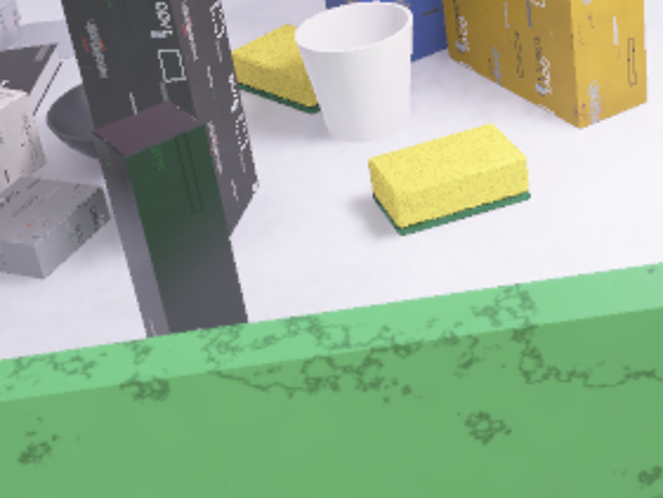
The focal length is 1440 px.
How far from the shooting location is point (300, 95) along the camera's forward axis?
3.572 ft

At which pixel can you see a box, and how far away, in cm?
(156, 31), 87.0 cm

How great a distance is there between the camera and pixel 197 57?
0.90 m

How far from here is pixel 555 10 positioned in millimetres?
975

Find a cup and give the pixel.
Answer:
(359, 76)

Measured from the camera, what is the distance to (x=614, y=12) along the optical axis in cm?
97.6

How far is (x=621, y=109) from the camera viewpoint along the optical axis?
1013 mm

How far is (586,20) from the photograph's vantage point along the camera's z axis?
96.7 cm

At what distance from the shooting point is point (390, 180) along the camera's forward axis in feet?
3.02

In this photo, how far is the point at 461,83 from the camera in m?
1.09

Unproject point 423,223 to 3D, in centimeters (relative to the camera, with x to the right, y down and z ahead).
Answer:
(5.7, -1.6, 92.1)

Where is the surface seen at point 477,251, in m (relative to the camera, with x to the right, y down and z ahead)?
(0.088, 0.002, 0.893)
